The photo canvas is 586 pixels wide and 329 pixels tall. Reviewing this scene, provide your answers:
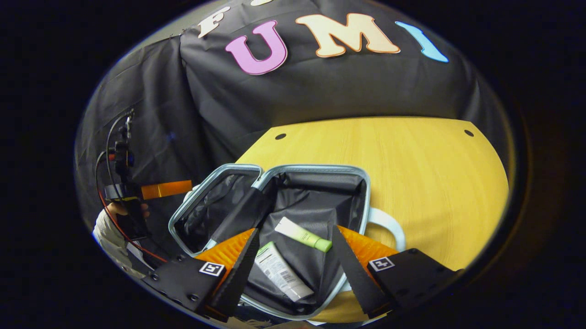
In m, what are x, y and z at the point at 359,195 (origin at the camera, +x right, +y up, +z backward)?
(0.128, -0.060, -0.260)

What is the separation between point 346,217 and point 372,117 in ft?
1.786

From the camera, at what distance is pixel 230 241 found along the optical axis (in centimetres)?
10.9

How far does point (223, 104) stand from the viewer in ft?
2.215

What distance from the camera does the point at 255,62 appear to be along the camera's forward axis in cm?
47.3

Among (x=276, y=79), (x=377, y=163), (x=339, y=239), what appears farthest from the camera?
(x=276, y=79)

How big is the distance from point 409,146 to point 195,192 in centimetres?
67.5

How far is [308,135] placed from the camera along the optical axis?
0.578 metres

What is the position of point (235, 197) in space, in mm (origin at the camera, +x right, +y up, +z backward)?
(-156, -87, -364)

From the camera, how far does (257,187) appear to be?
327 mm

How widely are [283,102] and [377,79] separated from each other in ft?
1.432

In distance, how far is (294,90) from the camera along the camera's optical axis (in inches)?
21.98

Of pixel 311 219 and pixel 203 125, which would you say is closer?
pixel 311 219

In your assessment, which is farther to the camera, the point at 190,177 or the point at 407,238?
the point at 190,177

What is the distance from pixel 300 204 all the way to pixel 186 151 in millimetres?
730

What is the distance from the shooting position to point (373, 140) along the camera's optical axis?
0.437 m

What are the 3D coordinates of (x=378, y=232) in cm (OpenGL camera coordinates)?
(16.1, -13.9, -21.9)

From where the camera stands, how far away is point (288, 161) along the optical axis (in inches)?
18.95

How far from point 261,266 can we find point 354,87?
71.5 cm

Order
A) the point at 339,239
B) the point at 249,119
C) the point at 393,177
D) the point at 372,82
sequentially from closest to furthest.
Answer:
the point at 339,239 → the point at 393,177 → the point at 372,82 → the point at 249,119

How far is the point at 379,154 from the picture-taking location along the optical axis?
0.380 m

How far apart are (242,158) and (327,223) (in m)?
0.466

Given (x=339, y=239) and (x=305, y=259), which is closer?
(x=339, y=239)
